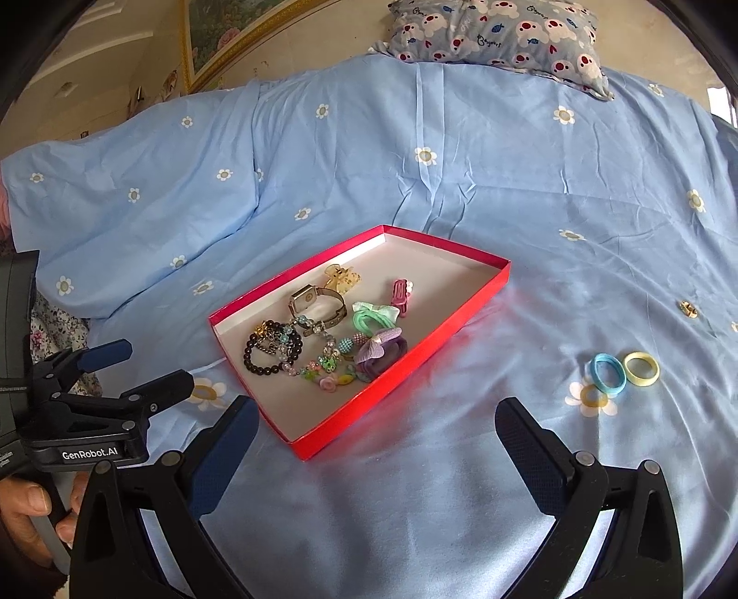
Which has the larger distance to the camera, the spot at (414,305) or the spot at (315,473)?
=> the spot at (414,305)
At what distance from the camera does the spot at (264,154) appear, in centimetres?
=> 73 cm
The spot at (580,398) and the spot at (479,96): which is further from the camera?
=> the spot at (479,96)
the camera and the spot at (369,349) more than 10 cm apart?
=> yes
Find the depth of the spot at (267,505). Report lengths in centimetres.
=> 14 cm
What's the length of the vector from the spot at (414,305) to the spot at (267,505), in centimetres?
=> 23 cm
